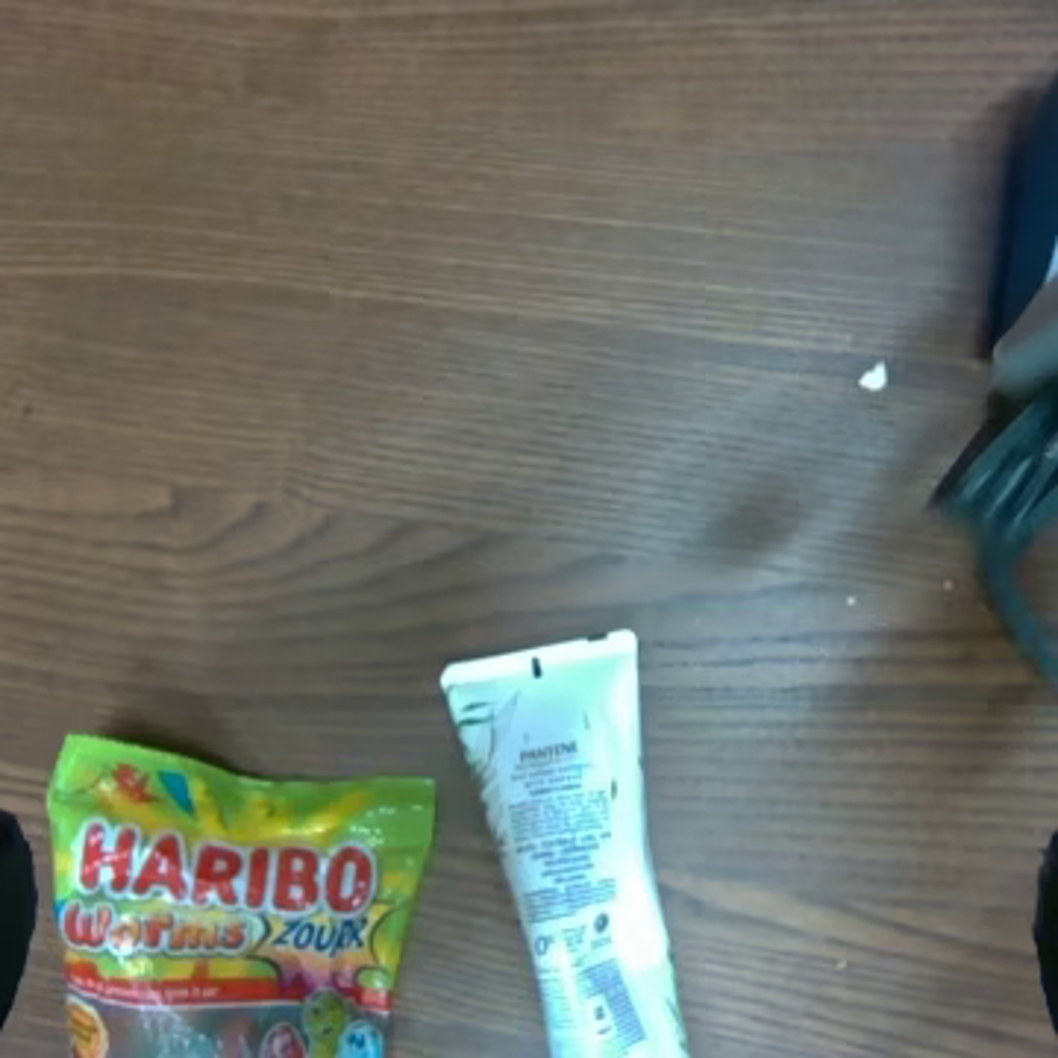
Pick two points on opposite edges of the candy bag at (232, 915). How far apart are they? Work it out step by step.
True span ≈ 12.6 cm
Edges: (56, 893), (403, 937)
Span in the image = √((403 − 56)² + (937 − 893)²) = 350 px
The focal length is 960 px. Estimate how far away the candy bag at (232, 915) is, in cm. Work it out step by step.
Distance = focal length × true span ÷ span in the image = 960 × 12.6 ÷ 350 = 34.6 cm
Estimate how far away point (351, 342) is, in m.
0.40
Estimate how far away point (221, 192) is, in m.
0.41
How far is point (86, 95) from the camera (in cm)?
41.3
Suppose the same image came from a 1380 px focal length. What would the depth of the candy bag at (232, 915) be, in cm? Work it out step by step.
Distance = focal length × true span ÷ span in the image = 1380 × 12.6 ÷ 350 = 49.7 cm
